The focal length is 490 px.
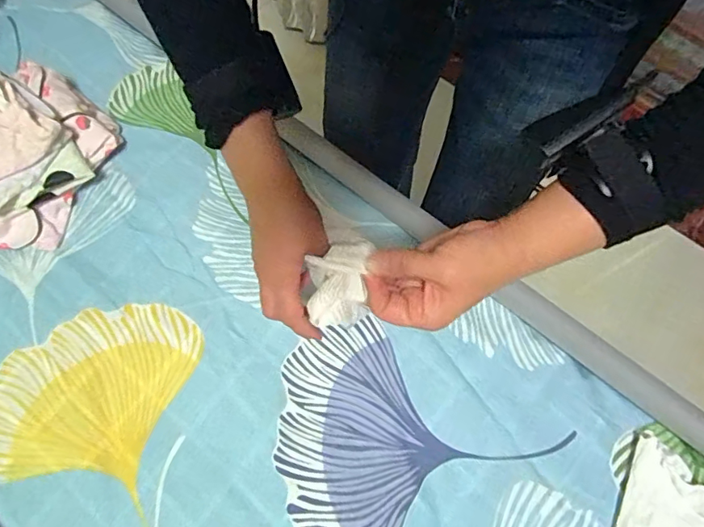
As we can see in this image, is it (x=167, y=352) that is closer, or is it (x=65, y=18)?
(x=167, y=352)

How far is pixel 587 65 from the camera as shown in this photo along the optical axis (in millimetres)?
465

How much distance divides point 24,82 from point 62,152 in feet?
0.39

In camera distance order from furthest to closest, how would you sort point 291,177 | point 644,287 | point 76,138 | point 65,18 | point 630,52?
point 644,287 > point 65,18 > point 76,138 > point 630,52 > point 291,177

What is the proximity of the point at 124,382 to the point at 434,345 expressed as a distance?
0.36 m

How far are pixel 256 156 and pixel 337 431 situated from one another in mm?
325

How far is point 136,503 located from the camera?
510 millimetres

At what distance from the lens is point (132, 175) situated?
2.080ft

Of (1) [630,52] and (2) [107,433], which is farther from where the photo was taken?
(2) [107,433]

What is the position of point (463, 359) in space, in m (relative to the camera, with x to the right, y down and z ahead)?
(0.121, 0.107, 0.569)

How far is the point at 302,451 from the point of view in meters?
0.54

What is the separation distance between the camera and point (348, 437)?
1.786 feet

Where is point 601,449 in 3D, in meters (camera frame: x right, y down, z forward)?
(0.255, 0.191, 0.541)

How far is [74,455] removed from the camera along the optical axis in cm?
52.0

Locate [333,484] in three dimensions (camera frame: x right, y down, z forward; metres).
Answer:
(-0.023, 0.232, 0.529)

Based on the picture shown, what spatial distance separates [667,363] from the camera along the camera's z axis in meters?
1.21

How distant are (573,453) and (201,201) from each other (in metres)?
0.51

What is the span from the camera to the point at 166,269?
59.8cm

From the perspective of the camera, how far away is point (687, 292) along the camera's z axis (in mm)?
1260

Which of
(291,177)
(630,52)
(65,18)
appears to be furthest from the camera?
(65,18)

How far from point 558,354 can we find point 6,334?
636mm

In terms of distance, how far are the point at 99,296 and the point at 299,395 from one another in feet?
0.89

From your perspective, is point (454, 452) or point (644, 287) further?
point (644, 287)
